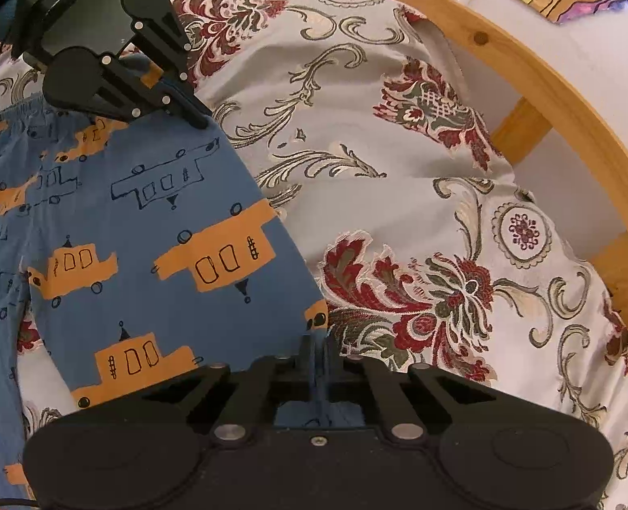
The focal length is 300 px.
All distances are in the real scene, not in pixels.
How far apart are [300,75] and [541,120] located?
26.7 centimetres

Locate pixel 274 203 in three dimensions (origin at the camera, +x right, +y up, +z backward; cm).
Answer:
(-2.7, 3.7, -21.1)

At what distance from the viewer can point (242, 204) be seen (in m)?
0.200

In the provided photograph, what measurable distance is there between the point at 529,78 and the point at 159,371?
0.436 m

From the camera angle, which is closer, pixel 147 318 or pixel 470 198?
pixel 147 318

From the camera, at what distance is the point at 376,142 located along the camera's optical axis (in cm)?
24.9

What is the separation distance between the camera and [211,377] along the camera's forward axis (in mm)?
78

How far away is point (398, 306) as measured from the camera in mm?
172

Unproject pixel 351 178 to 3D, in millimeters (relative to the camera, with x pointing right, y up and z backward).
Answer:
(27, 57, -219)

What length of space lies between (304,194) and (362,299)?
3.30 inches

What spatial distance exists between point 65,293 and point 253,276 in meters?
0.147

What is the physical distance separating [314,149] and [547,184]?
0.875 feet

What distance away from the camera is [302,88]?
0.274 metres

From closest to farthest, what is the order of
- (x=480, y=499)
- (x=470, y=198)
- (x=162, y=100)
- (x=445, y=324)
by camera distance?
(x=480, y=499), (x=445, y=324), (x=162, y=100), (x=470, y=198)

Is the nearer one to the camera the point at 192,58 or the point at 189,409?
the point at 189,409

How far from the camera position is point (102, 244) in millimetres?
189

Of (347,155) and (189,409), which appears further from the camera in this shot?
(347,155)

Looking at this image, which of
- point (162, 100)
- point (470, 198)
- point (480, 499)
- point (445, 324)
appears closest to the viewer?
point (480, 499)

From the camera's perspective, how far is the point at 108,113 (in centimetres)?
16.0

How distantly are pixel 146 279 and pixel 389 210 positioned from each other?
6.78 inches

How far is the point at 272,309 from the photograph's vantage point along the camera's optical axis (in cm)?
17.1

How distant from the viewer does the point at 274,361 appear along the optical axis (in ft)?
0.315

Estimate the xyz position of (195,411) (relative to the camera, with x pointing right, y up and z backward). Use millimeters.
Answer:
(-28, -37, -61)
